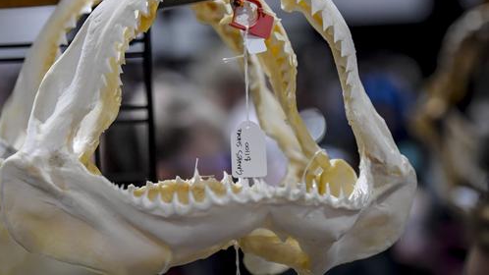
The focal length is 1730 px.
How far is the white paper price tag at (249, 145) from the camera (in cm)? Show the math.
Edge pixels: (246, 120), (249, 178)
Actual size ≈ 4.8 cm
Size in pixels = sqrt((249 - 246)^2 + (178 - 120)^2) = 58 px
Depth = focal length * actual size / size in pixels = 1730 * 4.8 / 58 = 143.2 cm
